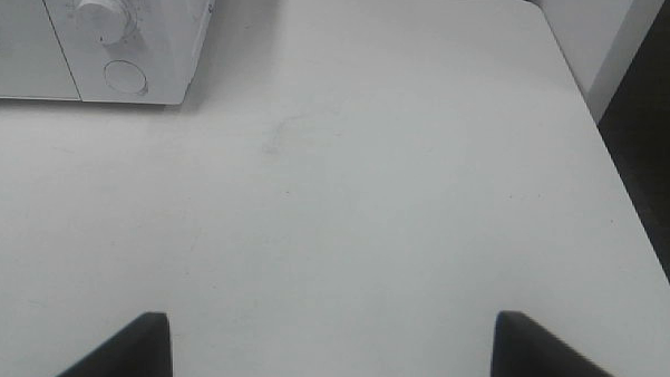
the round button seen at (124, 76) less than 18 centimeters from the end effector fingertips
(Y/N)
Answer:
N.
